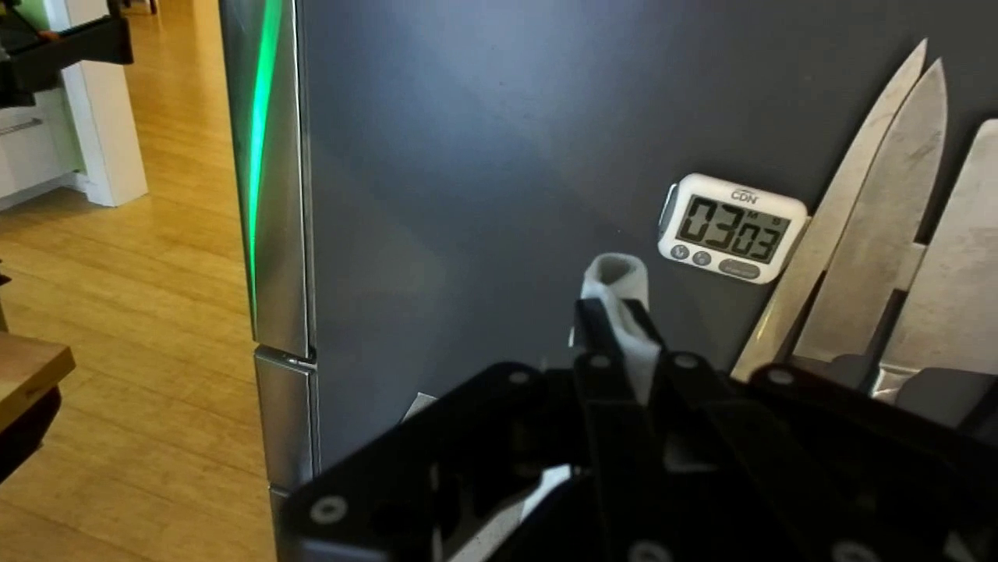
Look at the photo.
1. How far does the camera sit from the dark panel at x=467, y=195?
A) 44 cm
B) 77 cm
C) 234 cm
D) 134 cm
A
2. Width across the white timer at x=737, y=227, please.
A) 8 cm
B) 15 cm
C) 5 cm
D) 3 cm
A
3. What's the as-the-crow-flies distance from the white timer at x=737, y=227 to the dark panel at x=467, y=195?
A) 10 cm
B) 20 cm
B
